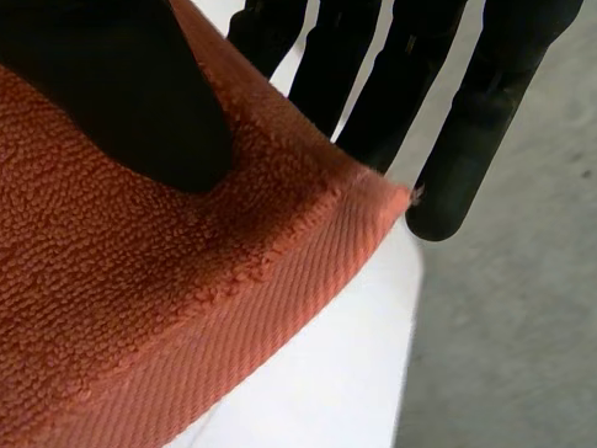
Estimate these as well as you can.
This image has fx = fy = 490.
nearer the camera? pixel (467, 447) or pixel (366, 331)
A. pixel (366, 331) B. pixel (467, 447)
A.

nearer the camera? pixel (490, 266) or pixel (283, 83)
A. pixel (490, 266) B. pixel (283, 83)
B.

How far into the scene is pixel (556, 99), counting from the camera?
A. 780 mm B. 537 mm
B.

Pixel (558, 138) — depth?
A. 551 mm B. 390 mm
A.

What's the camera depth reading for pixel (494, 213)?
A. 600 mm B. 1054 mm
A.

